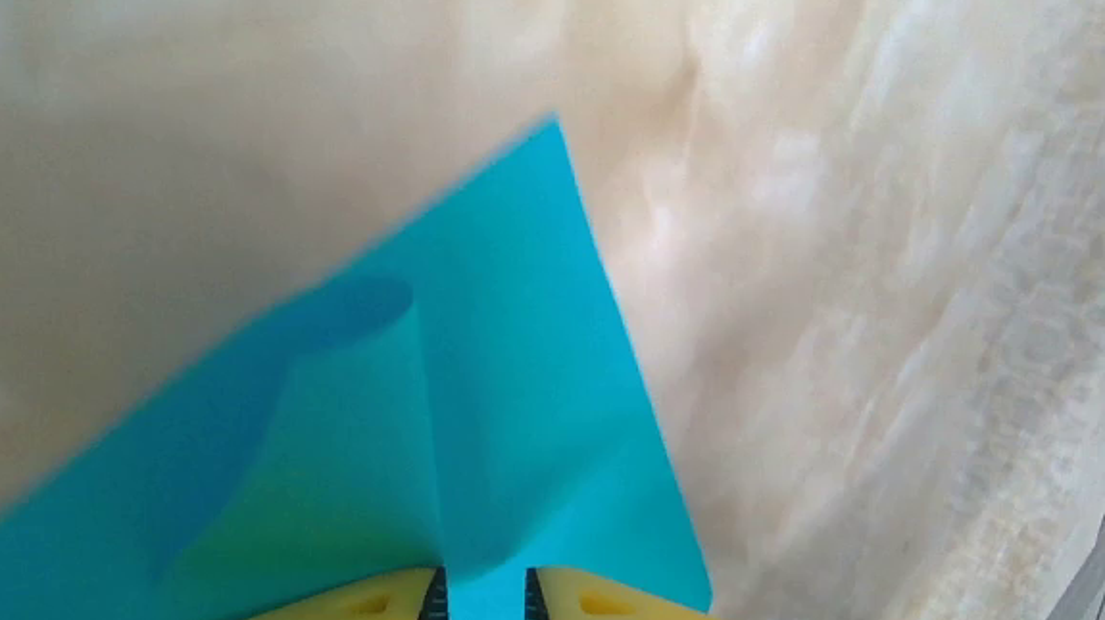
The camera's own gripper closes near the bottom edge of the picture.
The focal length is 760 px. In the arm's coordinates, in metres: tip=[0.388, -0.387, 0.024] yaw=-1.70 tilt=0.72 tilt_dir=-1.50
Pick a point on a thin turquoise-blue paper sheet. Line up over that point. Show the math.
Thin turquoise-blue paper sheet: pixel (441, 405)
Where the gripper would land: (462, 583)
Error right in the picture ≈ -0.003 m
Error up in the picture ≈ 0.026 m
Picture right, in the arm's axes = (cos(yaw), sin(yaw)) = (cos(-1.70), sin(-1.70)) = (-0.129, -0.992)
Picture up, in the arm's axes = (-sin(yaw), cos(yaw)) = (0.992, -0.129)
Move = error right × picture right + error up × picture up = -0.003 × (-0.129, -0.992) + 0.026 × (0.992, -0.129) = (0.026, 0.000) m
New position = tip + move = (0.388, -0.387) + (0.026, 0.000) = (0.414, -0.387) m
Length of the move = √(0.026² + 0.000²) = 0.026 m
Lined up before the move (within 0.02 m)? 0.026 ≥ 0.02, so no
